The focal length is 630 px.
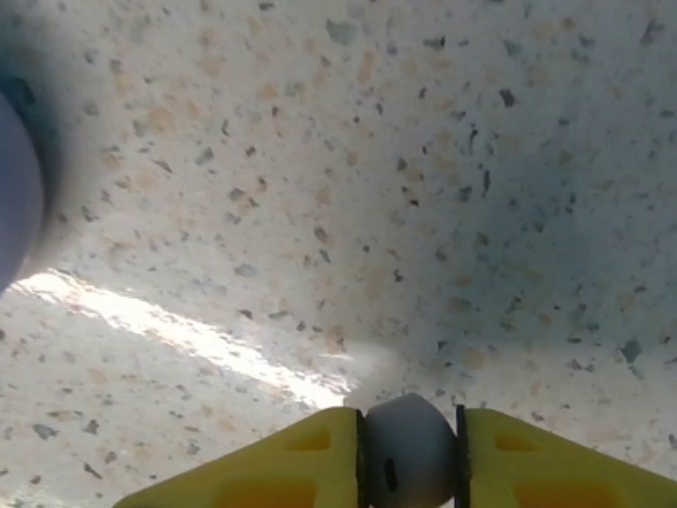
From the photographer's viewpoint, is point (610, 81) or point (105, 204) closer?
point (610, 81)

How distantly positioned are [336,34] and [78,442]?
9.2cm

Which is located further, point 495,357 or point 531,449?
point 495,357

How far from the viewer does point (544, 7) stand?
0.089m

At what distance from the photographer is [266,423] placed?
0.121 metres

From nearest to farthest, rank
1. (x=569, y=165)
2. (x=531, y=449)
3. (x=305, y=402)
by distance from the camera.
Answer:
(x=531, y=449)
(x=569, y=165)
(x=305, y=402)

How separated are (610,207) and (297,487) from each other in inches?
2.50

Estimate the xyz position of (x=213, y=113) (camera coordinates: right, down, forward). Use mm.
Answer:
(-20, -23, 103)

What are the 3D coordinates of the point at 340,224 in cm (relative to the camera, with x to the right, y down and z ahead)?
(0.1, -0.5, 10.6)

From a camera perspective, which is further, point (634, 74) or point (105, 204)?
point (105, 204)

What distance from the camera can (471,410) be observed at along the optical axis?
8.8 cm

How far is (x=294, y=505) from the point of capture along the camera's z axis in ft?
0.239

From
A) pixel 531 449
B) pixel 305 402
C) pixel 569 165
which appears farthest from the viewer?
pixel 305 402

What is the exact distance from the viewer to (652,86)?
0.090 meters

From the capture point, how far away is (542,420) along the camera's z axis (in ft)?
0.369

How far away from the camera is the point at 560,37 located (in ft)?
0.295

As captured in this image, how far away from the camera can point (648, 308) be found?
4.03 inches

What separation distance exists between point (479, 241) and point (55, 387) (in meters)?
0.084

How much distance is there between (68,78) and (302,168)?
0.040m

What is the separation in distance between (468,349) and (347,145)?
0.041 metres

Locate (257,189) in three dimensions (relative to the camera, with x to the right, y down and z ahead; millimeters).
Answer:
(-13, -11, 106)

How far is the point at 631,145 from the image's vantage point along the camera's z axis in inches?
3.69
